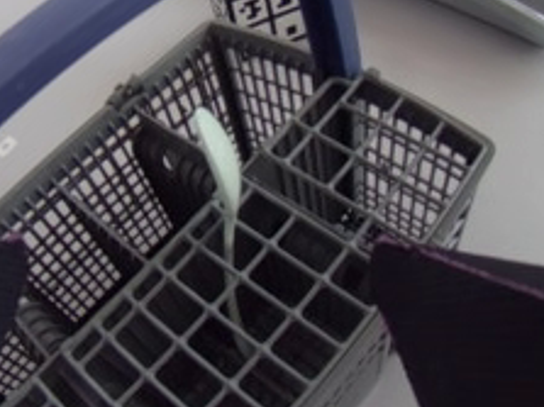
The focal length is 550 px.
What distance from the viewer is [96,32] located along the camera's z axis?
109mm

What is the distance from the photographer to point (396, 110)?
209 mm

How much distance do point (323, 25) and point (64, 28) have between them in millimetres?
108

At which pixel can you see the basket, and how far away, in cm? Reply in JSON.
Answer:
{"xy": [171, 354], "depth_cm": 17.2}

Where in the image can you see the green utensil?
(223, 181)

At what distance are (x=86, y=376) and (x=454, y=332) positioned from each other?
122 mm

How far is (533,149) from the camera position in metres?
0.327

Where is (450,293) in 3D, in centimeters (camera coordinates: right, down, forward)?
(3.0, 1.6, 9.1)

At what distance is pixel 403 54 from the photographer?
1.273 ft

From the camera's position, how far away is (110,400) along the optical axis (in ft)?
0.529

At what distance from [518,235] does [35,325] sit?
0.255 metres

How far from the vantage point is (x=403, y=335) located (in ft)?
0.353

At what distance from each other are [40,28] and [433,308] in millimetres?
98

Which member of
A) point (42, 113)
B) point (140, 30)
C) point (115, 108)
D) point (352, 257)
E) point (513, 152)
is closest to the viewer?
point (352, 257)

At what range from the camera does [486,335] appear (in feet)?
0.263

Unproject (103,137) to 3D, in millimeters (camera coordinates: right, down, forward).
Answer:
(-74, -28, 234)

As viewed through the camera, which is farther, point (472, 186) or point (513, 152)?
point (513, 152)

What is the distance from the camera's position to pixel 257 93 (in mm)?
262

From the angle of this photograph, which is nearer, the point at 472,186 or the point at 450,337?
the point at 450,337
